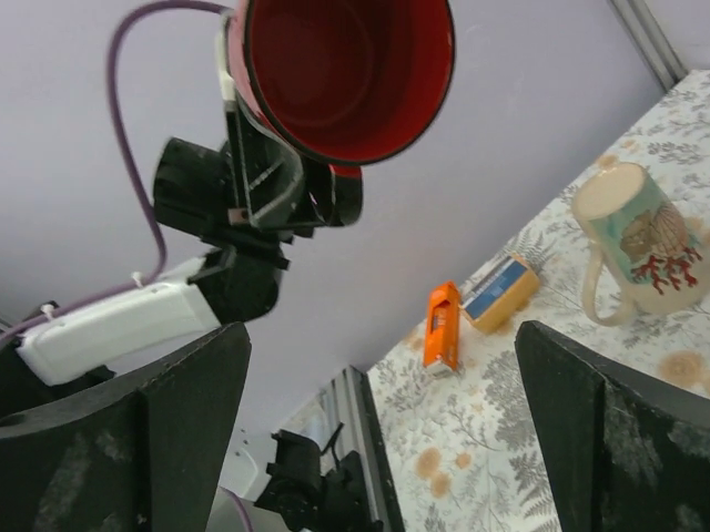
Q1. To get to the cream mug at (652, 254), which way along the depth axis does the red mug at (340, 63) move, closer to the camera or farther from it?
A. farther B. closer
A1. A.

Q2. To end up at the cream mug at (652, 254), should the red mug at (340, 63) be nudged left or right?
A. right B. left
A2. A.

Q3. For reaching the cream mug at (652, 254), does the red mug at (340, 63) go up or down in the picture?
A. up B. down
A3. B.

